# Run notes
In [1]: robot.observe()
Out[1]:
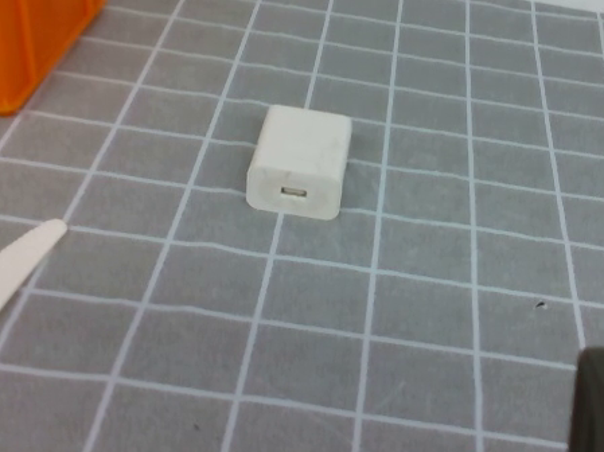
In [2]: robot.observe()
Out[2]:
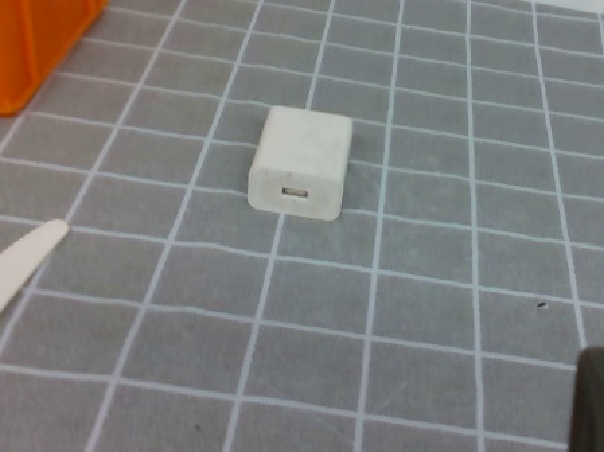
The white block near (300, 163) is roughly 45 millimetres across.
